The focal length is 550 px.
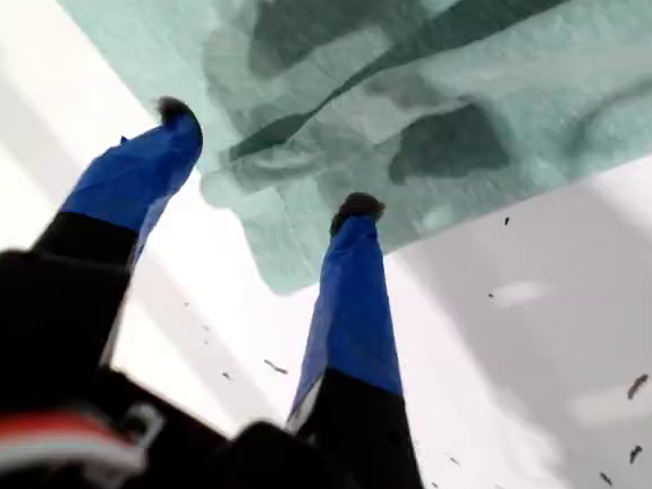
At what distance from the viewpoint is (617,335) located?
0.571ft

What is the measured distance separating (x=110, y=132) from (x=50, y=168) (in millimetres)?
44

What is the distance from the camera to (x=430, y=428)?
23.9 centimetres

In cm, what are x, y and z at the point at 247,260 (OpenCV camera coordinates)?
(-3.1, 0.6, 21.7)

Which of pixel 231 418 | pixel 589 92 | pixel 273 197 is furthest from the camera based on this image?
pixel 231 418

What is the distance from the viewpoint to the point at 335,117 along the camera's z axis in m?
0.164

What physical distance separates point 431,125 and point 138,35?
93mm

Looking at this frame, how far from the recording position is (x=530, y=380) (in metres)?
0.200

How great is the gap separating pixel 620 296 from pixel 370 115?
9.2cm

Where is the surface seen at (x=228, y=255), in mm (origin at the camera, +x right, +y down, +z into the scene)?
(-39, 4, 220)

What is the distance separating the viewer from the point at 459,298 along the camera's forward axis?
0.189 metres

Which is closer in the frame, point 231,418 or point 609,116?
point 609,116

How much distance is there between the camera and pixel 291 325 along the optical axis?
231mm

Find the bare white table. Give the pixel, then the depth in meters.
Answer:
(561,352), 0.187 meters

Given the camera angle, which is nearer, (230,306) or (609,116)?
(609,116)

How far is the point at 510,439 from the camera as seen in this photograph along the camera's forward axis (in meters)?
0.224

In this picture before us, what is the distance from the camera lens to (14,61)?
19.7cm

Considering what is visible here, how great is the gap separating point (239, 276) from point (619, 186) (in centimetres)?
14.0
